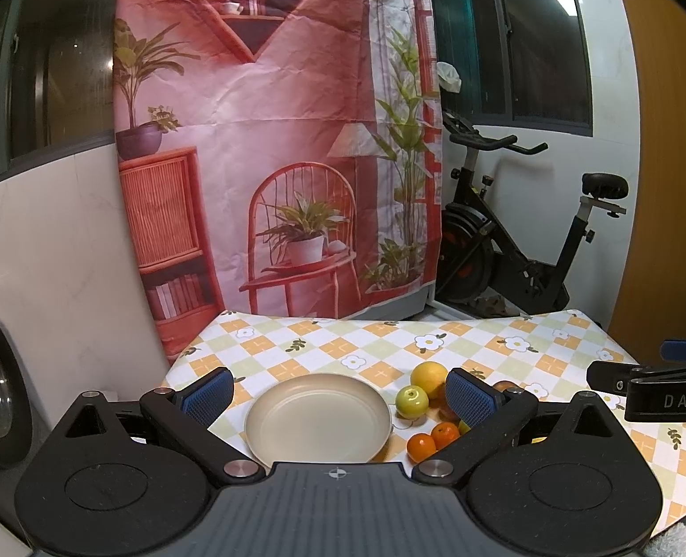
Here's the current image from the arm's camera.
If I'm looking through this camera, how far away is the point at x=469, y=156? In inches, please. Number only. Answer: 53
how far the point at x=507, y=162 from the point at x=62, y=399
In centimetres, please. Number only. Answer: 230
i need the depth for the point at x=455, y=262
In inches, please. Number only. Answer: 61
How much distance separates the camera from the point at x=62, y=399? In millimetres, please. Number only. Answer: 886
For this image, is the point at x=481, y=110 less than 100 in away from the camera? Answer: yes
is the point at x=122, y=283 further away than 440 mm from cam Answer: yes
